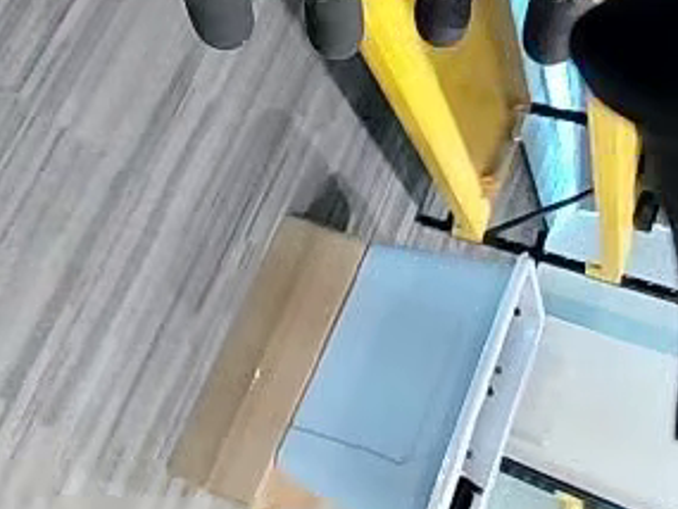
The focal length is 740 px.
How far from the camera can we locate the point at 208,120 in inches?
37.45

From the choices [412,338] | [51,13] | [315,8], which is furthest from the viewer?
[412,338]

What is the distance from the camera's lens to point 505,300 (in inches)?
40.47

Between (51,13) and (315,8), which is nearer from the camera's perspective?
(315,8)

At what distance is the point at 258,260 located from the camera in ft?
3.742

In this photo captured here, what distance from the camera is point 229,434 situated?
1.085 m

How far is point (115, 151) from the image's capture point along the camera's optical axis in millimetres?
841

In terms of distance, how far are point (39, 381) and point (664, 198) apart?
869 millimetres

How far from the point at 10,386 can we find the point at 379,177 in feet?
2.502

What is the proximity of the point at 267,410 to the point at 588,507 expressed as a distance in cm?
132.6

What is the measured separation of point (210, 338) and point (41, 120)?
445mm

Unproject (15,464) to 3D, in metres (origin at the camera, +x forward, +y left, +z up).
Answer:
(0.858, 0.353, -0.228)

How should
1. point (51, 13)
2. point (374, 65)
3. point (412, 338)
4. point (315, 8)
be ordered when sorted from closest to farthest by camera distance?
point (315, 8), point (51, 13), point (374, 65), point (412, 338)

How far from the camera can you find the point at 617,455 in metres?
2.042

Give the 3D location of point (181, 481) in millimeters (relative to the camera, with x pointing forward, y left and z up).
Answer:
(1134, 228, -330)

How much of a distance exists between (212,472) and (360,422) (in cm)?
21.8

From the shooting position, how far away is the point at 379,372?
106.0cm

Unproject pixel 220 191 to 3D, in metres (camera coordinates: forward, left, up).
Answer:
(1.013, 0.160, 0.087)

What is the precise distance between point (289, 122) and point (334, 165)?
163mm

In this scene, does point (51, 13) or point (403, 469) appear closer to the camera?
point (51, 13)

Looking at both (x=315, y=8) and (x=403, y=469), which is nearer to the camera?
(x=315, y=8)

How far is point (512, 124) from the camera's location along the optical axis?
1394mm

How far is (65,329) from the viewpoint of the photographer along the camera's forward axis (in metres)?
0.860
